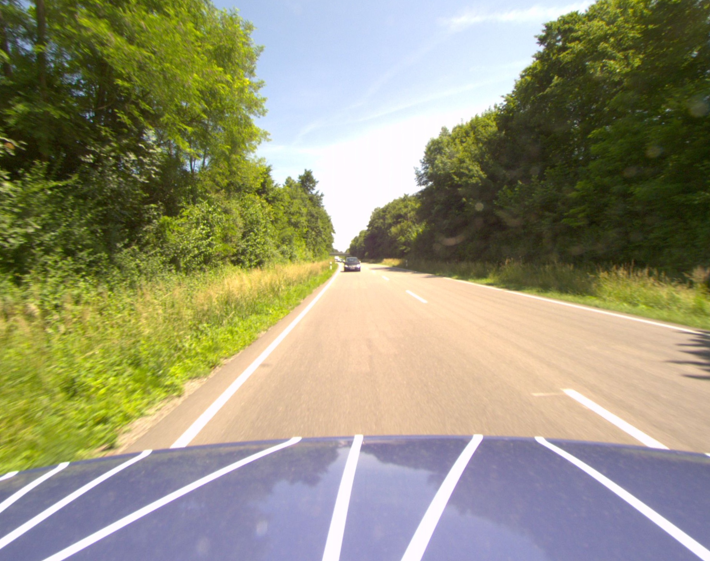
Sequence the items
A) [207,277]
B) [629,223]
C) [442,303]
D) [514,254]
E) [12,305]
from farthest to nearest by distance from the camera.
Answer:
1. [514,254]
2. [629,223]
3. [207,277]
4. [442,303]
5. [12,305]

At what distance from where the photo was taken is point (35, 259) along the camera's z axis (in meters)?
6.53

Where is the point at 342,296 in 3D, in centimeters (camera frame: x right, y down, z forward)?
(-50, 65, 1508)

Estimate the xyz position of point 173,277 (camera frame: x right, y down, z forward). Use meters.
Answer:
(-5.60, -0.11, 10.99)

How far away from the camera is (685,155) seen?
46.5 feet

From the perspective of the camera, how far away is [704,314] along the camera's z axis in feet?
24.9

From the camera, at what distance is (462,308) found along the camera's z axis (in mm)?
10862

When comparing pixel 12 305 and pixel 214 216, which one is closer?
pixel 12 305

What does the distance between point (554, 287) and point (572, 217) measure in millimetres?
7105

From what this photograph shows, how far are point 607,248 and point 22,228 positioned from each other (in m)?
20.3

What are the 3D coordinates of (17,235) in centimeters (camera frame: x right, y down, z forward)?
(-595, -81, 628)

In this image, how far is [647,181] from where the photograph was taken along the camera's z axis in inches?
628

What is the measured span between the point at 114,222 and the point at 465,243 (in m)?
31.6

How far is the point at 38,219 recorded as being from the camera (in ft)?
21.8

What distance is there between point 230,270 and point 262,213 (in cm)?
628

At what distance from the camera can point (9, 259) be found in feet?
20.2

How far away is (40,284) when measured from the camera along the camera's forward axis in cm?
661

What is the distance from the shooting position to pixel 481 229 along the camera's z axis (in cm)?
3183

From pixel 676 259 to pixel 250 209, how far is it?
19030 mm

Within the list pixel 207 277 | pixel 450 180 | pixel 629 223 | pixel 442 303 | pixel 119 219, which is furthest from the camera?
pixel 450 180

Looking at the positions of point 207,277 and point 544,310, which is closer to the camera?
point 544,310

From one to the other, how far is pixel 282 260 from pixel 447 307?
18.7m

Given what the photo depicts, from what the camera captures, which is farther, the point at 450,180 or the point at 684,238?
the point at 450,180
